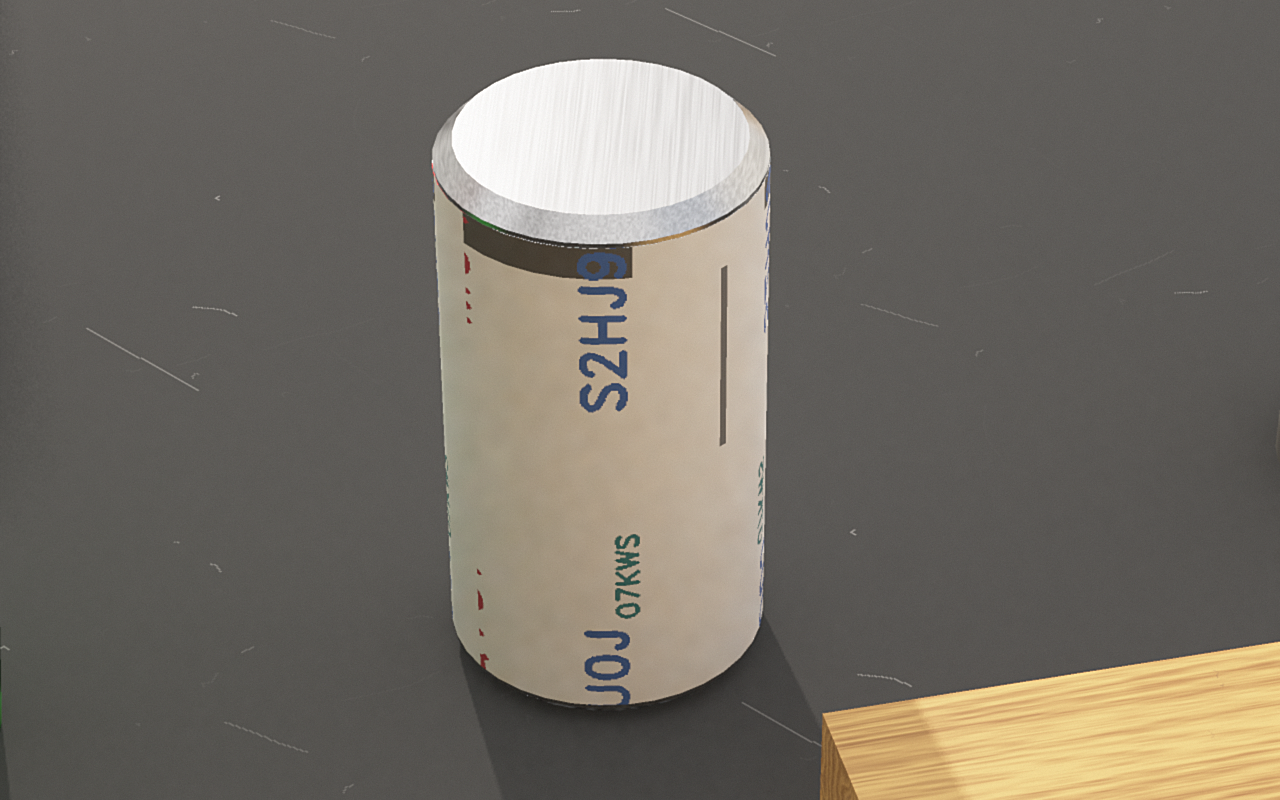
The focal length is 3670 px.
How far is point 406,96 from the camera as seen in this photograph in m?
0.965

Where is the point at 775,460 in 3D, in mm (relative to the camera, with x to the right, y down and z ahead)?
(31, 14, 833)

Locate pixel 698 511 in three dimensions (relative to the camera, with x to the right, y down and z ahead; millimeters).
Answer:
(12, 22, 734)

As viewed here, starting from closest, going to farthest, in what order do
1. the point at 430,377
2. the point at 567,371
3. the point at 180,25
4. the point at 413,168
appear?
the point at 567,371, the point at 430,377, the point at 413,168, the point at 180,25

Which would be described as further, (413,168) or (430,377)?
(413,168)

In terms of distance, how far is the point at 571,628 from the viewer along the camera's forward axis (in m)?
0.744

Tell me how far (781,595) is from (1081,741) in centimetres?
12.9

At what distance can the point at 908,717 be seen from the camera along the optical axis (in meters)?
0.681

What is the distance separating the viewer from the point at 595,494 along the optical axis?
724 millimetres

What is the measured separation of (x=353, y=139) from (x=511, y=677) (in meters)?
0.230

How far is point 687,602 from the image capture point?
746 millimetres

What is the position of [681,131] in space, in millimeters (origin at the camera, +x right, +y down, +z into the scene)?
(8, -52, 715)

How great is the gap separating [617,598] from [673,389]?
51 millimetres

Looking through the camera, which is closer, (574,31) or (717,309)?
(717,309)

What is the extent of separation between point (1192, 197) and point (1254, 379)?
0.261 ft

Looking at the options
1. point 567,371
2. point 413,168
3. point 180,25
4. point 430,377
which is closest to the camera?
point 567,371

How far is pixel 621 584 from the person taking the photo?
737 mm

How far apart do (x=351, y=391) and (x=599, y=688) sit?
133mm

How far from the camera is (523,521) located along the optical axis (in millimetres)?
733

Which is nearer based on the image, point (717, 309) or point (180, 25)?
point (717, 309)

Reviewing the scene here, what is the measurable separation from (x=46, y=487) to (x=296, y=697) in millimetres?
96

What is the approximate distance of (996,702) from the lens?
0.685m

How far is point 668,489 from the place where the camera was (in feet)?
2.384
